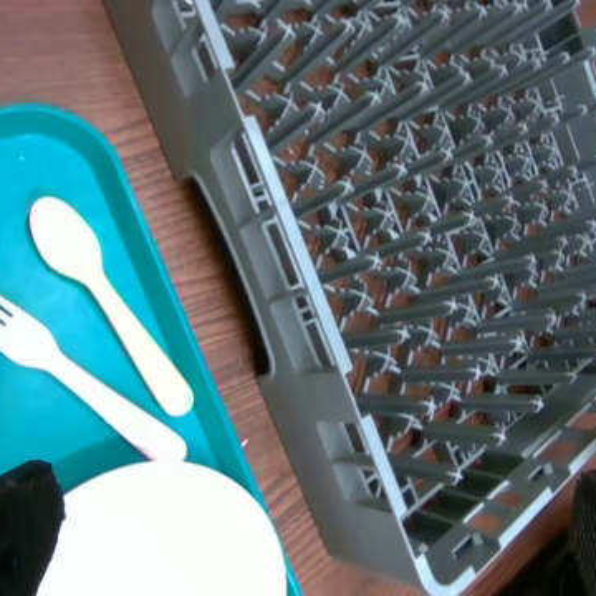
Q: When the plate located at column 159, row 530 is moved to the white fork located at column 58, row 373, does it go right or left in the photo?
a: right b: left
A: b
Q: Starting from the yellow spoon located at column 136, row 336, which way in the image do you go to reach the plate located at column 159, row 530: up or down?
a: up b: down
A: b
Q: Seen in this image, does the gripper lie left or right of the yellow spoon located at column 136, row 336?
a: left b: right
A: b
